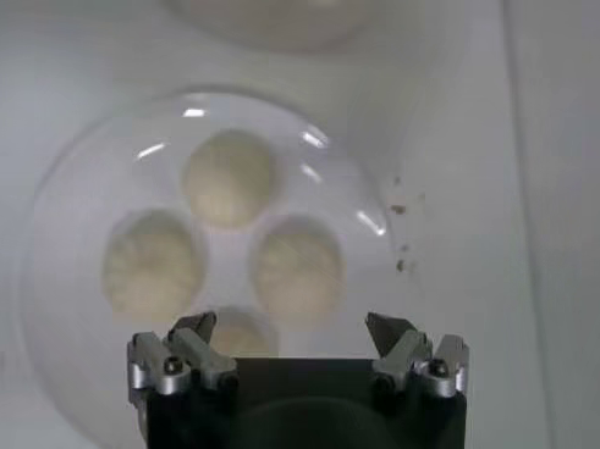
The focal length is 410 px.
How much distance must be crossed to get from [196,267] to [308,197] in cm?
12.3

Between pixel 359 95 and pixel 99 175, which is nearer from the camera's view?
pixel 99 175

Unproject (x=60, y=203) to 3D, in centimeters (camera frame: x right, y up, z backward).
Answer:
(-19.1, 1.7, -31.0)

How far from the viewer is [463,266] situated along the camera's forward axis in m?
0.44

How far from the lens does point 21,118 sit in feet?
1.09

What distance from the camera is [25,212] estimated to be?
31.9cm

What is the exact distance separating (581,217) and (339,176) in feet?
0.96

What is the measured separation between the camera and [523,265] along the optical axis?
1.510 ft

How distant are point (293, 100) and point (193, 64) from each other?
0.11 m

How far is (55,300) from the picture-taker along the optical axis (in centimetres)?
30.2

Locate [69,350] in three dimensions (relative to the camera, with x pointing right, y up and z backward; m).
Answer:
(-0.180, -0.099, -0.301)

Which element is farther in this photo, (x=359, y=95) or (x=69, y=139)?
(x=359, y=95)

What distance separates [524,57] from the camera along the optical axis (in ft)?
1.63

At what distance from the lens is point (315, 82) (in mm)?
427

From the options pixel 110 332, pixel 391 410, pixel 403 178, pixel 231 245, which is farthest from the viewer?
pixel 403 178

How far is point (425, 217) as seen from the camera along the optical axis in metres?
0.43

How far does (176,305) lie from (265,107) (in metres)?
0.20

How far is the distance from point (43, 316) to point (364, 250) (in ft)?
0.92

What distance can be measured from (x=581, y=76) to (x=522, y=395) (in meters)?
0.38

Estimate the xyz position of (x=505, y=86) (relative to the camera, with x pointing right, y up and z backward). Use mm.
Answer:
(240, 163, -493)

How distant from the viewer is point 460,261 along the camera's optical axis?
0.44m

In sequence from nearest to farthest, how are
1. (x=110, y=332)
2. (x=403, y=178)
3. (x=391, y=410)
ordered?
(x=391, y=410)
(x=110, y=332)
(x=403, y=178)

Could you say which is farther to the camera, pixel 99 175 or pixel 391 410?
pixel 99 175
